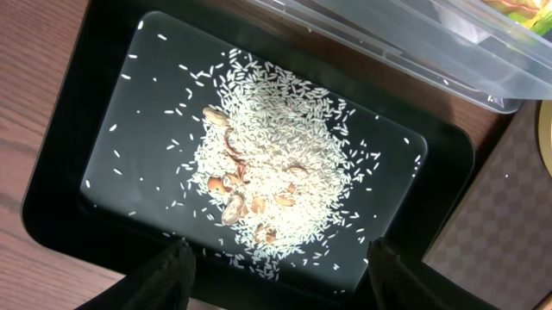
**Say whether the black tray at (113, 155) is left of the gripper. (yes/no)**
yes

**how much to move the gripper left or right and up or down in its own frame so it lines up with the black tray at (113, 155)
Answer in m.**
left 0.126 meters / down 0.022 meters

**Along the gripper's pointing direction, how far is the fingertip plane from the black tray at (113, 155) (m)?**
0.121 meters

